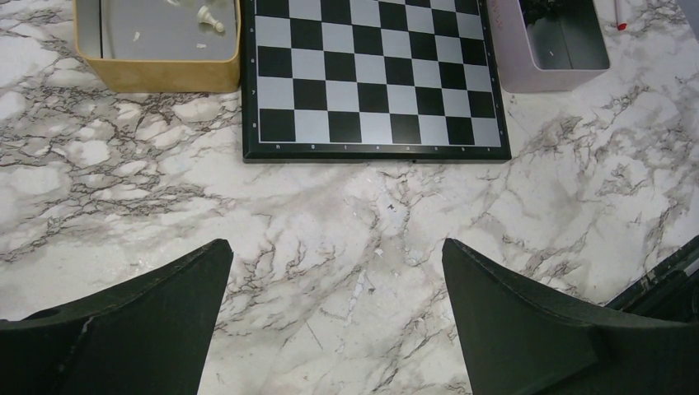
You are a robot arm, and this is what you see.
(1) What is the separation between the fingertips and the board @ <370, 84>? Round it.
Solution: 25 cm away.
